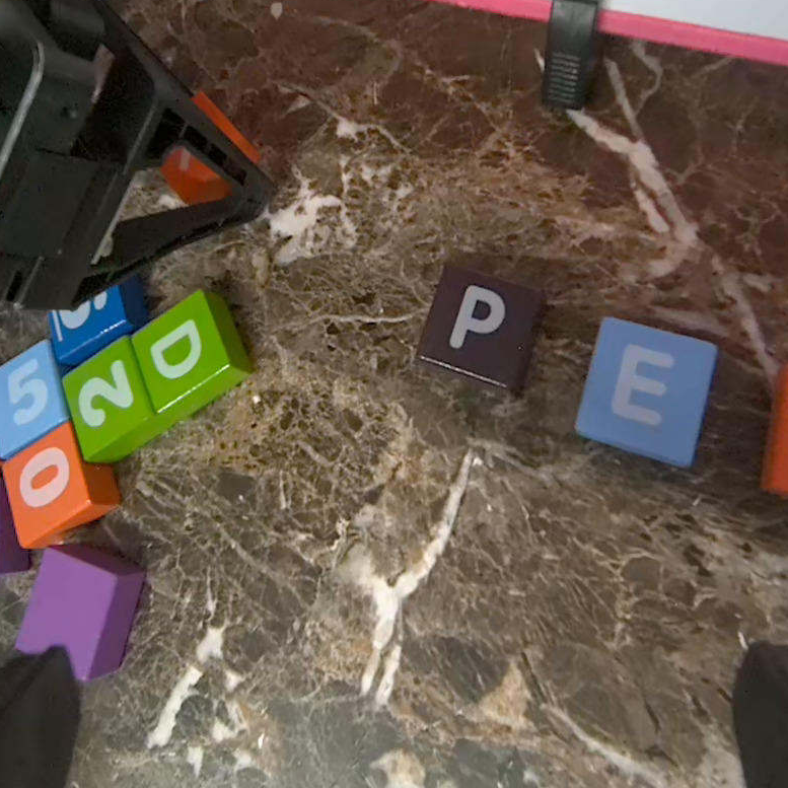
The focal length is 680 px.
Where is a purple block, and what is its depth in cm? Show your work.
Position in the image: (88, 586)
Endpoints: (30, 597), (130, 627)
Apparent size = √((130 - 30)² + (627 - 597)²) = 104 px
Real size ≈ 3.3 cm
Distance from the camera = focal length · real size / apparent size = 680 · 3.3 / 104 = 21.6 cm
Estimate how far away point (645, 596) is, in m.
0.181
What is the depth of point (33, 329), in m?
0.265
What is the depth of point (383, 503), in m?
0.207
